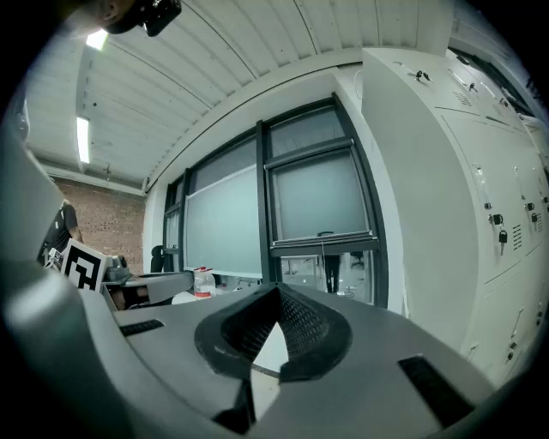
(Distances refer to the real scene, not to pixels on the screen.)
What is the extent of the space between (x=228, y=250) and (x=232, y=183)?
0.809 metres

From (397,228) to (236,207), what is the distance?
4.685 ft

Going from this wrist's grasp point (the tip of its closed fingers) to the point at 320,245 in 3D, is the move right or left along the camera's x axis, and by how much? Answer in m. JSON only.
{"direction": "right", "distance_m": 0.336}

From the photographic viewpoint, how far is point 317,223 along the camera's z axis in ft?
3.430

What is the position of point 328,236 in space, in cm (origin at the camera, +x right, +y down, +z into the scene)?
(38.3, 12.1, 93.0)

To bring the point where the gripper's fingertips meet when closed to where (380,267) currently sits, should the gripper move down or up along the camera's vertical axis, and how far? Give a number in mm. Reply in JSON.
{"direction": "down", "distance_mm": 280}

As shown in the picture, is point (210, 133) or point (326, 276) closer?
point (326, 276)

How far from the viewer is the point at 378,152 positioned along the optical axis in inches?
23.18

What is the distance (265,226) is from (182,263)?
5.446ft

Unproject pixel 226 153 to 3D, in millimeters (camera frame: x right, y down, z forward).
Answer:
(-755, -983, 1727)

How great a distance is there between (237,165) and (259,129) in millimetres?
522

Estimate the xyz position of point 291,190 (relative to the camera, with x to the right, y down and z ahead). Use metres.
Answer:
(0.133, -0.275, 1.189)

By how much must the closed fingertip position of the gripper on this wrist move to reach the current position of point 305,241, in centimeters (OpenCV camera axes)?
(23.3, 11.4, 89.0)

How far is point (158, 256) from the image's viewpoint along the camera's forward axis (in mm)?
1439

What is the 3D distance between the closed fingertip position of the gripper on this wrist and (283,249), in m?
0.981

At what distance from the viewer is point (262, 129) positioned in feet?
4.420

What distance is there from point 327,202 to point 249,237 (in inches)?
32.23

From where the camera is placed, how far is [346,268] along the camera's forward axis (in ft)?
3.250

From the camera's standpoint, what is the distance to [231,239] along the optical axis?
1.410 meters

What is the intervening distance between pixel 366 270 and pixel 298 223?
72.9 cm

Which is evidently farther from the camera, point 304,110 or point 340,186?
point 304,110

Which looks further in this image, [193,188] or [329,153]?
[193,188]

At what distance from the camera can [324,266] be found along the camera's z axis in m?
1.059

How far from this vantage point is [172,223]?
2094 mm

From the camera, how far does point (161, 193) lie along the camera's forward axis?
2.245m

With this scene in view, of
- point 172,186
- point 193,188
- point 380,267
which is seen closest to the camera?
point 380,267

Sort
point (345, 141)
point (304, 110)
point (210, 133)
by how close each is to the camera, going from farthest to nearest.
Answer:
1. point (210, 133)
2. point (304, 110)
3. point (345, 141)
